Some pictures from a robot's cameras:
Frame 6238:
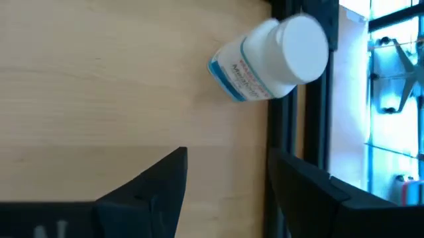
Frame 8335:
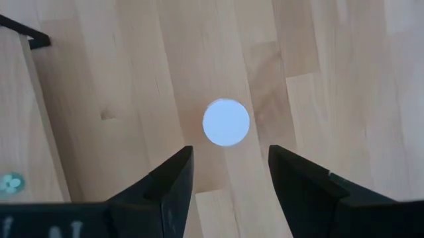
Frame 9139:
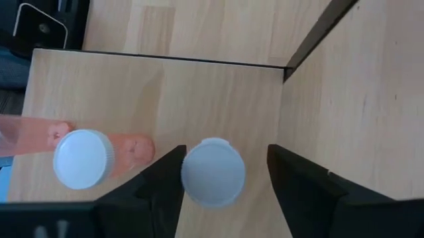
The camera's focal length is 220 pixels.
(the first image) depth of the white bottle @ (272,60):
0.128 m.
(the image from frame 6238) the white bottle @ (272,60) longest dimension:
0.086 m.
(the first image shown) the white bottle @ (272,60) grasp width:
0.049 m.
